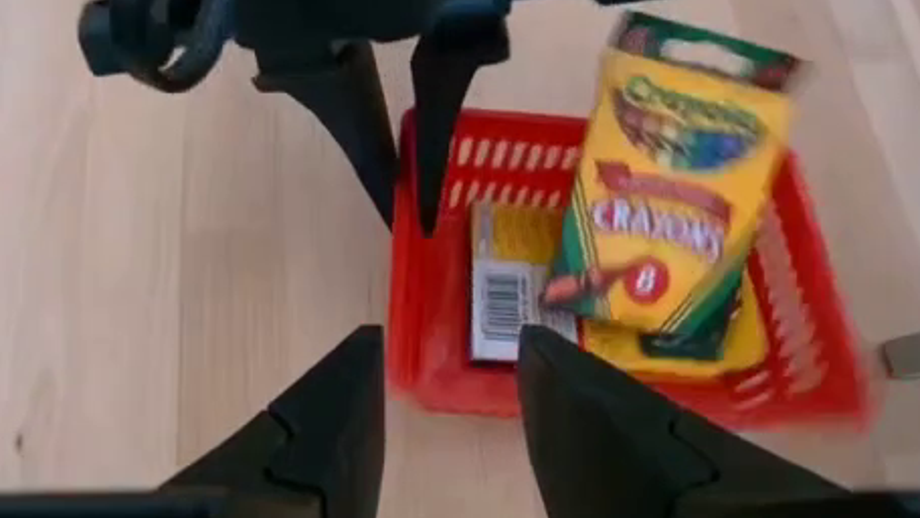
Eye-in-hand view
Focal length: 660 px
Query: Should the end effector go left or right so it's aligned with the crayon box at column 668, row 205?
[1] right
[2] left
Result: 1
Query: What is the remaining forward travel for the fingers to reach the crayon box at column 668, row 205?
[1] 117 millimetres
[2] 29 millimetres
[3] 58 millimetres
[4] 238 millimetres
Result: 1
